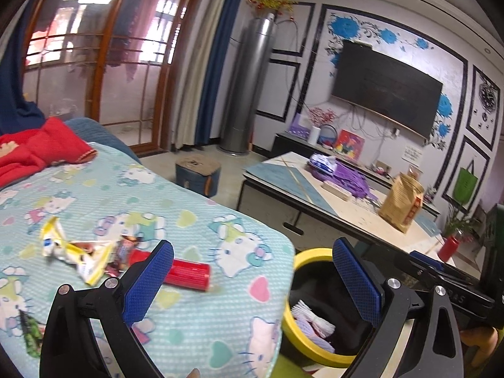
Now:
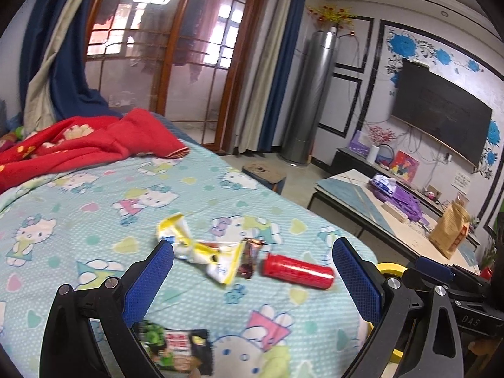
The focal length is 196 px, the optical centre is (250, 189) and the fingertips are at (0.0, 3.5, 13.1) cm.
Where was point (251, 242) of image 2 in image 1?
[125, 240]
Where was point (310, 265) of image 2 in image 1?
[180, 263]
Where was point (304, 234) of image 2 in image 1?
[193, 227]
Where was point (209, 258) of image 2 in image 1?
[78, 258]
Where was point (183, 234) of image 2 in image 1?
[60, 236]
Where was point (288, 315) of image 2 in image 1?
[149, 320]
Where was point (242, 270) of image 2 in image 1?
[109, 269]
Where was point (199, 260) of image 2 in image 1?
[71, 261]
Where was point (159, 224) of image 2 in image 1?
[43, 229]
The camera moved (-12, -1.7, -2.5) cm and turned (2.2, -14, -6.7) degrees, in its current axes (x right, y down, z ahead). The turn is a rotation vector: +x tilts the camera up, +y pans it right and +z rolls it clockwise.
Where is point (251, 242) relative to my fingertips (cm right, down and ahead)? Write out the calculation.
In image 1: (125, 240)
Lens distortion: too large to triangulate
Estimated depth ≈ 27.6 cm
Right of the camera = (x − centre x) × depth / focal length = (251 − 250) × 27.6 / 196 = 0.1 cm
Down from the camera = (y − centre y) × depth / focal length = (242 − 189) × 27.6 / 196 = 7.5 cm
From the fingertips = (right, down, depth) − fingertips = (0.1, 7.5, 27.6) − (0.0, 3.5, 13.1) = (0.1, 4.0, 14.5) cm
Between the fingers? no
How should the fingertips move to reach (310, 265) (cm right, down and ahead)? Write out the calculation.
In image 1: (180, 263)
Lens distortion: too large to triangulate
Estimated depth ≈ 23.6 cm
Right of the camera ≈ 7.9 cm
Down from the camera ≈ 10.0 cm
From the fingertips = (right, down, depth) − fingertips = (7.9, 10.0, 23.6) − (0.0, 3.5, 13.1) = (7.9, 6.5, 10.5) cm
Between the fingers? no
